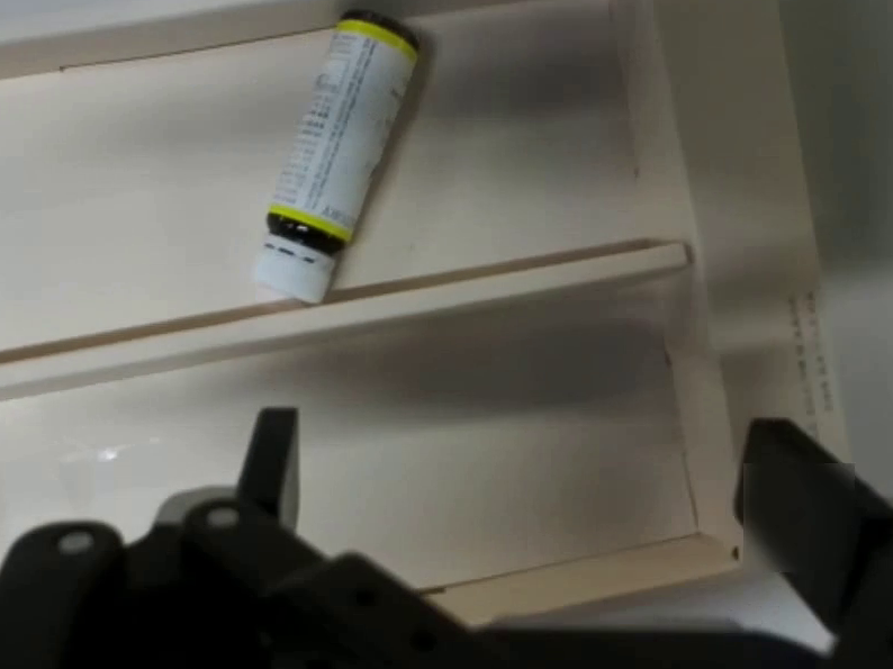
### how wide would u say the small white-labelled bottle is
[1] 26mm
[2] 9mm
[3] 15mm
[1] 26mm

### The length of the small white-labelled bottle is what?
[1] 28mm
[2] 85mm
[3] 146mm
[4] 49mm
[2] 85mm

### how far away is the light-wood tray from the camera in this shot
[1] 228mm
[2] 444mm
[1] 228mm

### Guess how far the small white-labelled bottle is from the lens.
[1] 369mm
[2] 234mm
[2] 234mm

